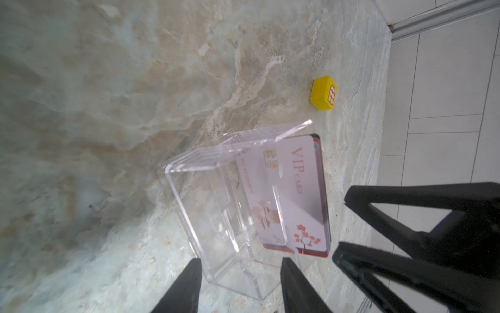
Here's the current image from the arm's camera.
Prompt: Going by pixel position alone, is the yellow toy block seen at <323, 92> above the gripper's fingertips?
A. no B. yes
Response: B

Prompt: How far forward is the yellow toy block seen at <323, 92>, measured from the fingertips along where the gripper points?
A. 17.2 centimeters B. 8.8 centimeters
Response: A

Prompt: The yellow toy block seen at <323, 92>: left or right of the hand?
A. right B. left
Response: A

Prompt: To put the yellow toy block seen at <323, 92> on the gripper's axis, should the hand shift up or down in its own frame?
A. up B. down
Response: A

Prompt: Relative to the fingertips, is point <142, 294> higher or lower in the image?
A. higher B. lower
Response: B

